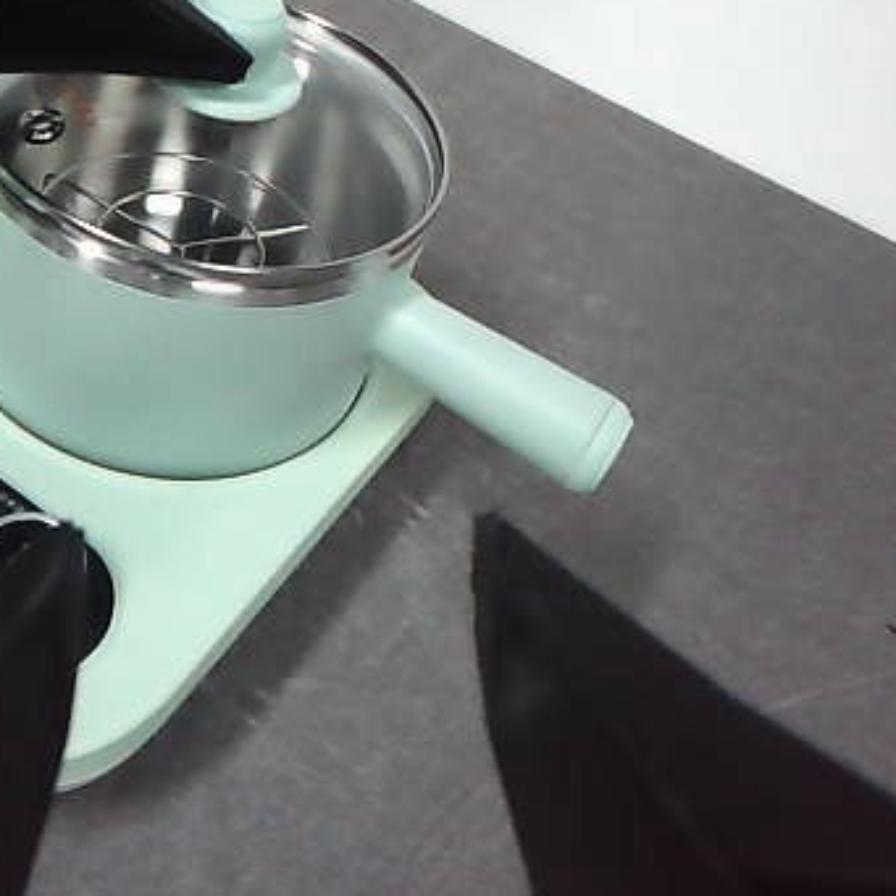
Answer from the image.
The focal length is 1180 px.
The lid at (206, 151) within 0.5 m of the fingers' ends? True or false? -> true
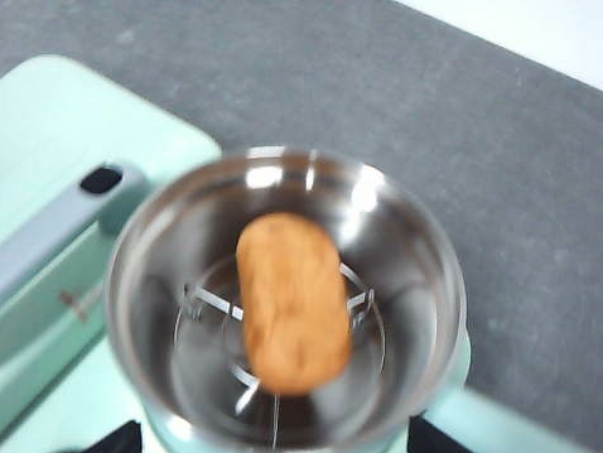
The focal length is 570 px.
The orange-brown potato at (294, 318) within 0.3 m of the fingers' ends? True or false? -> true
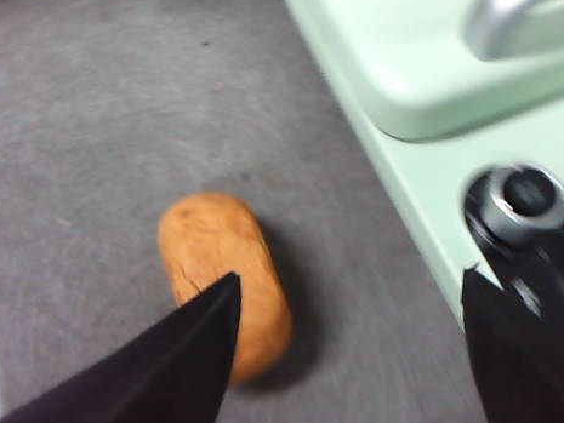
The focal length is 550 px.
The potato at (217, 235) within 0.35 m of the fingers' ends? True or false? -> true
